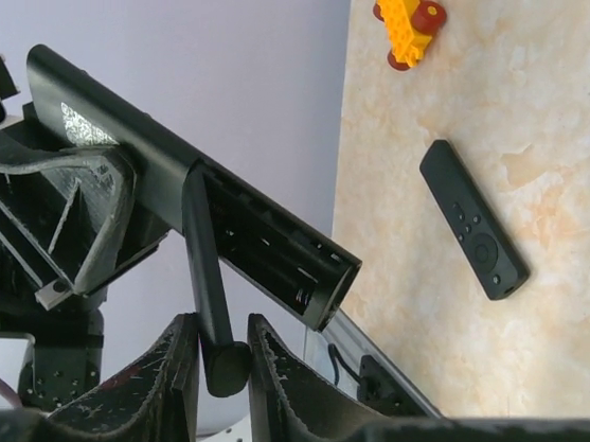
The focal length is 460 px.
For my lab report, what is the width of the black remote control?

3.6 centimeters

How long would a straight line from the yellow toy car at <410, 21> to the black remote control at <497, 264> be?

23.2 centimeters

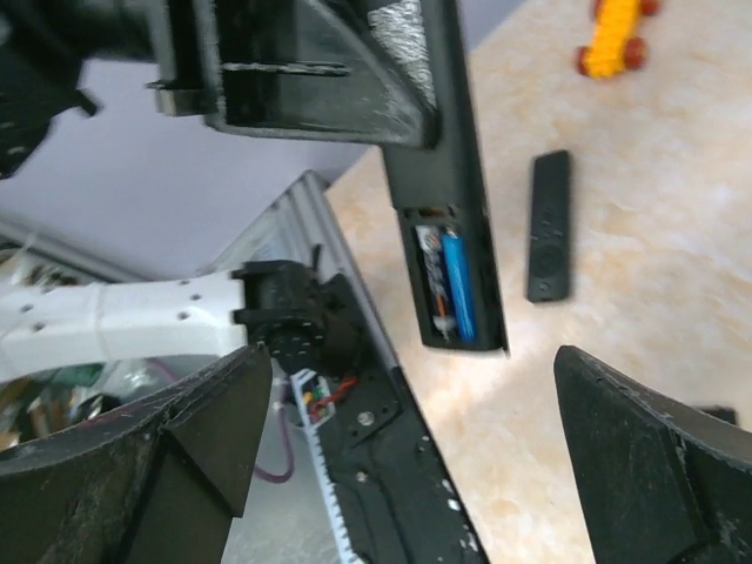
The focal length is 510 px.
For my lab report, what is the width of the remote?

3.6 centimeters

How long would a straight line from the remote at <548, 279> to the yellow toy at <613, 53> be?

22.4 centimeters

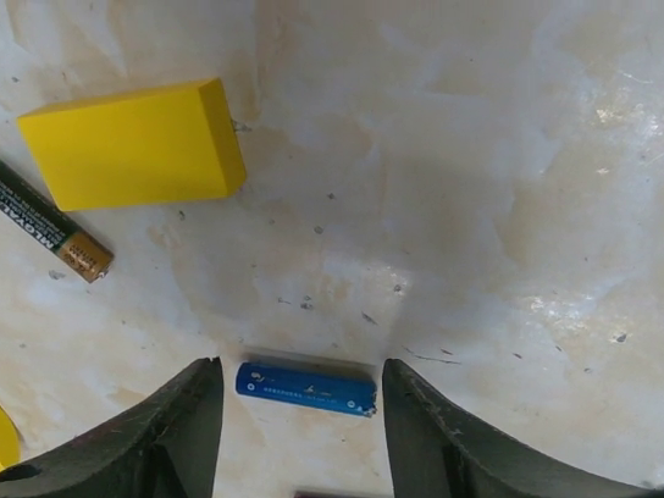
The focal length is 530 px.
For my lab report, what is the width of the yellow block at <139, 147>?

2.5 centimeters

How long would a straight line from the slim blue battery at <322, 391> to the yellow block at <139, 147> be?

8.4 centimeters

